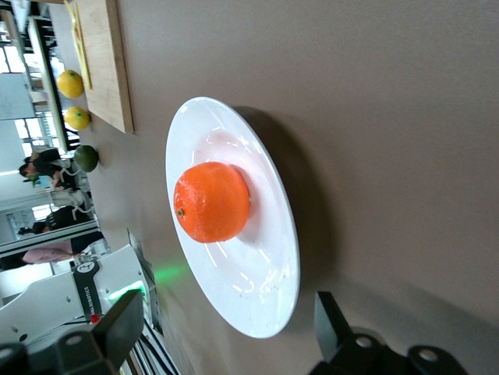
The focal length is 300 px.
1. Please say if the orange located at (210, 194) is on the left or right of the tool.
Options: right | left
left
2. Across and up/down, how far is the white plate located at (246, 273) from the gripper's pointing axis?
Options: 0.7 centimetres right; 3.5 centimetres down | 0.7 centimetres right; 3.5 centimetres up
0.7 centimetres right; 3.5 centimetres down
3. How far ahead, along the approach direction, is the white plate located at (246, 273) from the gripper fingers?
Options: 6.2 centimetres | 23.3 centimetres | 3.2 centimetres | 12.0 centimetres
12.0 centimetres
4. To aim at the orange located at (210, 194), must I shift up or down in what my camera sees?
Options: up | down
up
